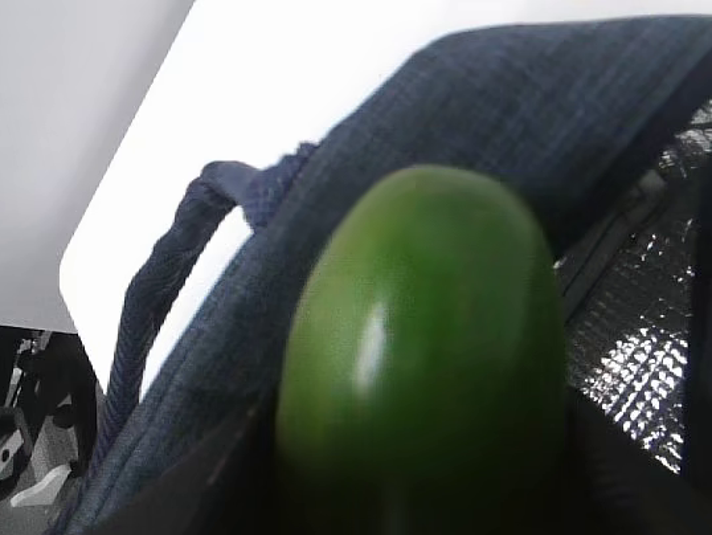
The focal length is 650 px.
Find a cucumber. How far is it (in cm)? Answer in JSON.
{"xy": [420, 423], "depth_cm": 8.5}
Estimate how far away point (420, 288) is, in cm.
8.5
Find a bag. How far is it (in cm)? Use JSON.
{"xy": [576, 113], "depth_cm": 10.4}
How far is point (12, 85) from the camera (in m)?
0.53
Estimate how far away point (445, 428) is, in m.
0.09
